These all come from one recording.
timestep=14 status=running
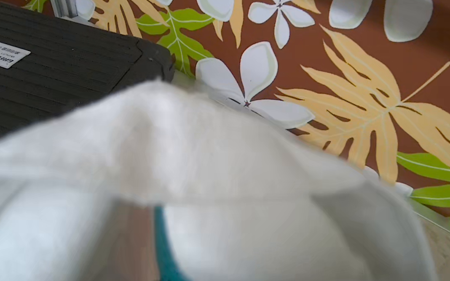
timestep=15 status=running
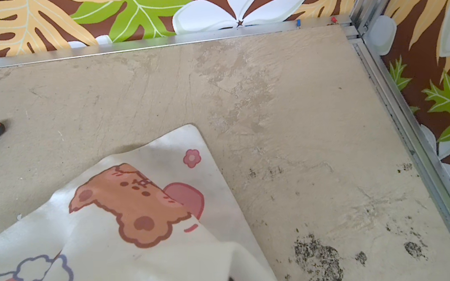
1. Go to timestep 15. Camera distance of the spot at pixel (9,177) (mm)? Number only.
341
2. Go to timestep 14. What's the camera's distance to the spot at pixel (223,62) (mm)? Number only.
487
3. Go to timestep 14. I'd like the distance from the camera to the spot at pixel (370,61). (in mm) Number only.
361
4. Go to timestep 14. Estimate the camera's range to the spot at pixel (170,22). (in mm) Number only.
504
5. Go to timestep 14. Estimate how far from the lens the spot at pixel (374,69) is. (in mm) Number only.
363
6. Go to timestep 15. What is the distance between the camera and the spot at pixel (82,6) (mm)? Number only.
418
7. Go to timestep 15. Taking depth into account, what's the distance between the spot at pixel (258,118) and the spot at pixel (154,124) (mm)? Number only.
143
